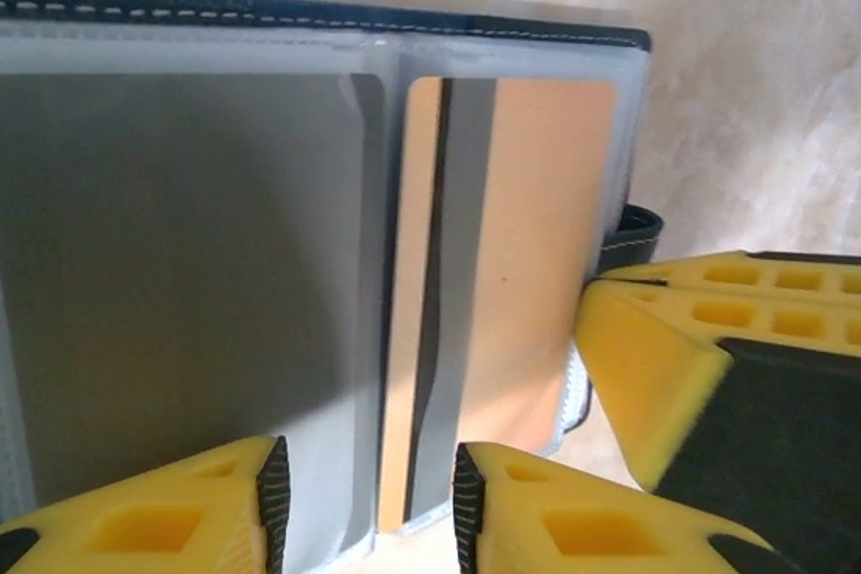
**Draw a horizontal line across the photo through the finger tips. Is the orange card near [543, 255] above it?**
Yes

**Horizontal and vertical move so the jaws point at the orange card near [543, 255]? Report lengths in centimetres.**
right 3.5 / up 1.4

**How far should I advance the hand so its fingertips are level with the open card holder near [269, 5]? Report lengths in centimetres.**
2.6

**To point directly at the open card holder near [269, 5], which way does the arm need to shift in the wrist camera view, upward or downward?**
up

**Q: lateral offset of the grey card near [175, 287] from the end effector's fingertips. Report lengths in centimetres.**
left 2.6

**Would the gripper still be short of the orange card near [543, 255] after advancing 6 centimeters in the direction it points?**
No

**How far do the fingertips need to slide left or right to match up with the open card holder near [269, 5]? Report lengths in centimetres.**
left 1.5

